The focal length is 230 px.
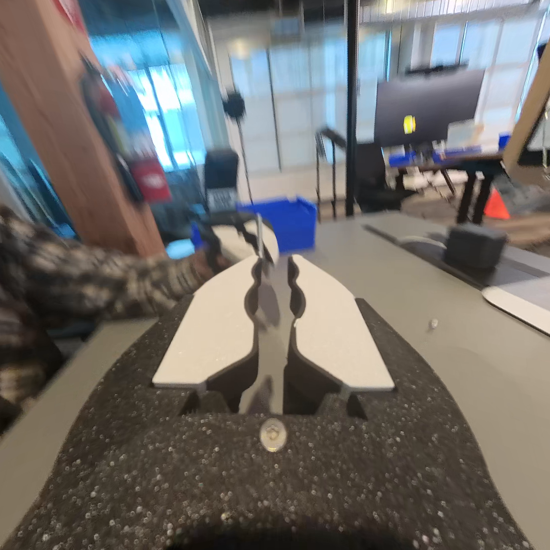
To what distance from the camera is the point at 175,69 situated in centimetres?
383.2

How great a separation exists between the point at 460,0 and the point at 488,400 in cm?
599.3

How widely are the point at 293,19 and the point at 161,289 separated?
16.537 ft

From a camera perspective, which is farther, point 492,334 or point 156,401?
point 492,334

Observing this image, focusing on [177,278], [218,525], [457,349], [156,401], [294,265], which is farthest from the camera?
[177,278]

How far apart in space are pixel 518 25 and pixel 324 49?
3.720 m

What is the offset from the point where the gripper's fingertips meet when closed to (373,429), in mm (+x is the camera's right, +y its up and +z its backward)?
(22, -43, 93)

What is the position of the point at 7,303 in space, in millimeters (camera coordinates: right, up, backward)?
(-380, -40, -327)

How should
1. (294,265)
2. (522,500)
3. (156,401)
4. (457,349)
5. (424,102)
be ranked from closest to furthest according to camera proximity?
(156,401) < (294,265) < (522,500) < (457,349) < (424,102)

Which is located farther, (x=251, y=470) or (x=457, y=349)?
(x=457, y=349)

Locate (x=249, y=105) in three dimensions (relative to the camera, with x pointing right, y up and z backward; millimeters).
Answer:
(-490, 3272, -4456)

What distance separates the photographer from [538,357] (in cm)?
22.7

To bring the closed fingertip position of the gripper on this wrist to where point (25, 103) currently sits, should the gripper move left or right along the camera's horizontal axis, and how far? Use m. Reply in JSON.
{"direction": "left", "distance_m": 0.623}

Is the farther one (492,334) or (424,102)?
(424,102)

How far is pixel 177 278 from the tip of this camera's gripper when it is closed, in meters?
0.259

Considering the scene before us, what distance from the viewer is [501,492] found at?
146 mm

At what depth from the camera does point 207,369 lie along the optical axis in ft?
0.216

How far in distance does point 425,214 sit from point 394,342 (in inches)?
161.05

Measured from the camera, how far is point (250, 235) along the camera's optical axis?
0.945ft

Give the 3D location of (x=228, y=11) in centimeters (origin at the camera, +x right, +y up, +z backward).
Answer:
(-69.3, 389.6, -341.3)

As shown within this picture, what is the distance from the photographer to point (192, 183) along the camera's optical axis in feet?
12.100

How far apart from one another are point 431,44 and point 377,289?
5987 millimetres

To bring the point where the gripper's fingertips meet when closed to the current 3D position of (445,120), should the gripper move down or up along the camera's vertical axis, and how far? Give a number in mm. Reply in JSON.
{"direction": "up", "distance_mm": 2488}

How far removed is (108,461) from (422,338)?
30.4cm

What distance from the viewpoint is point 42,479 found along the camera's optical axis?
0.602ft

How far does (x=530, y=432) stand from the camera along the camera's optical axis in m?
0.173

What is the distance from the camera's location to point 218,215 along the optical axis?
0.318 meters
